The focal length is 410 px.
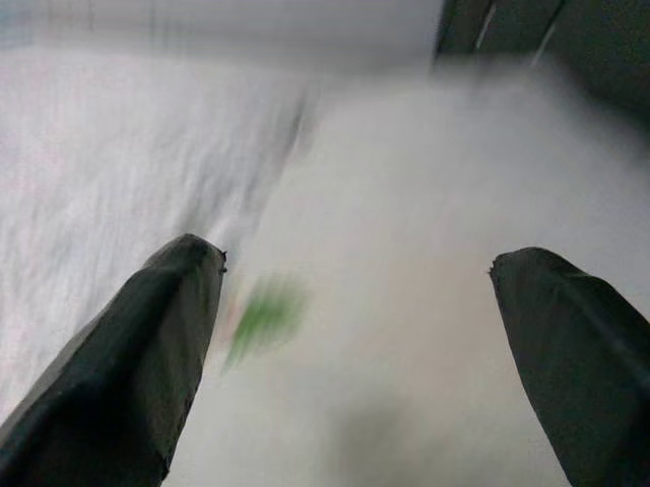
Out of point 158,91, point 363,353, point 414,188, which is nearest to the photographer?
point 363,353

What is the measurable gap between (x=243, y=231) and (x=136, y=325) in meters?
0.41

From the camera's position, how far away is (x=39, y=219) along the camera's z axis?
44.3cm

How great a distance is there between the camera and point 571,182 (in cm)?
22.5

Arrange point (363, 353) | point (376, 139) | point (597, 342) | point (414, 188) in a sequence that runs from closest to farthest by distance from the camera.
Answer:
point (597, 342), point (363, 353), point (414, 188), point (376, 139)

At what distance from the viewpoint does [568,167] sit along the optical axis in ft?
0.79

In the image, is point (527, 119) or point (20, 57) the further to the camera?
point (20, 57)

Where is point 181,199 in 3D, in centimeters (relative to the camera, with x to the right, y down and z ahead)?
(-17.9, -4.9, 50.5)

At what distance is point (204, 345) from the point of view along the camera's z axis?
9.1 centimetres

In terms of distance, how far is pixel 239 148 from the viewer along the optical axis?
633 mm

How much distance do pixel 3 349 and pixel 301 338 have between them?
10.66 inches

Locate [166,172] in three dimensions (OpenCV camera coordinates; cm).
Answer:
(-21.7, -9.0, 55.4)

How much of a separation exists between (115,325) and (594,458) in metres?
0.08

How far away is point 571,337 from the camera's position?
0.07 m

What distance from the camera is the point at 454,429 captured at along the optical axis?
124 mm

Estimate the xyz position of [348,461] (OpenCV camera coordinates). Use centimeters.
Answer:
(0.7, 7.2, 13.3)

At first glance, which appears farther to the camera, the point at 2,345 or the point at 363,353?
the point at 2,345

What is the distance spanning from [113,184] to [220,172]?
0.442ft

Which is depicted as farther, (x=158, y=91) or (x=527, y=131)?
(x=158, y=91)

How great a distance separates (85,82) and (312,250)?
0.85 m

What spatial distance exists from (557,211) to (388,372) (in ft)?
0.39

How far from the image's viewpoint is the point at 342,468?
133mm

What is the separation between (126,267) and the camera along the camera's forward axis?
39.7cm
